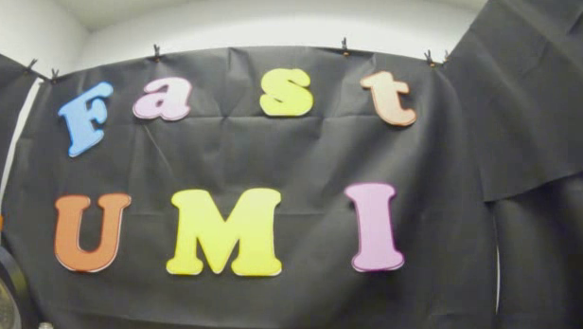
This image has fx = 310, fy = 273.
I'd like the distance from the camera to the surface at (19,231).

about 80.7 cm

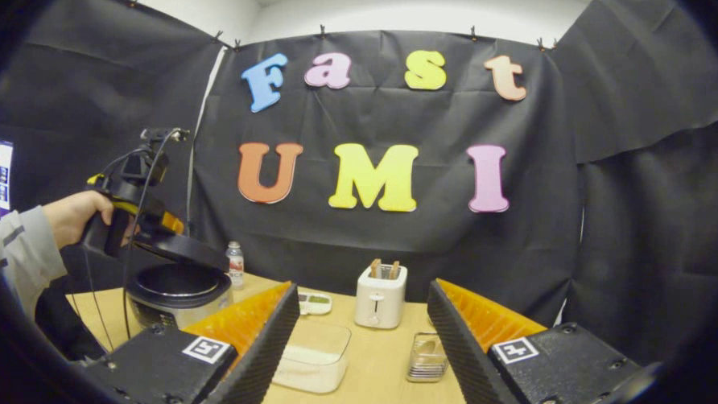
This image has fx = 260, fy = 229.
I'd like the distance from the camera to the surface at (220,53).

about 122.0 cm

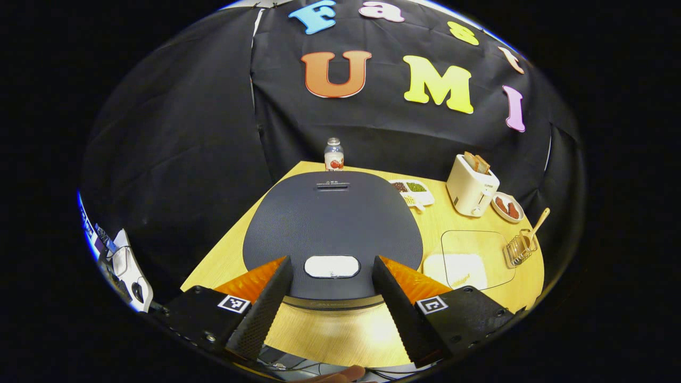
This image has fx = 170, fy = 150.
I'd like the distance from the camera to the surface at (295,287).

about 14.3 cm

